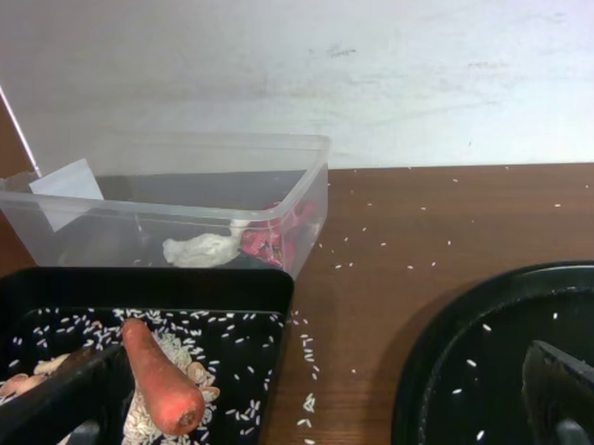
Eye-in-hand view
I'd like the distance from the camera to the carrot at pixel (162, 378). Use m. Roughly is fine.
0.26 m.
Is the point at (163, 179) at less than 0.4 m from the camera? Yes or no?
No.
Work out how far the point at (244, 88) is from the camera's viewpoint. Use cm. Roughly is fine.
58 cm.
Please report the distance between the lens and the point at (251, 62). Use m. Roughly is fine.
0.56 m.
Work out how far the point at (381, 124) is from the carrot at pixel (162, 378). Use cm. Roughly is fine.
45 cm.
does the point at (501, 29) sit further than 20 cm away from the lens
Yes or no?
Yes.
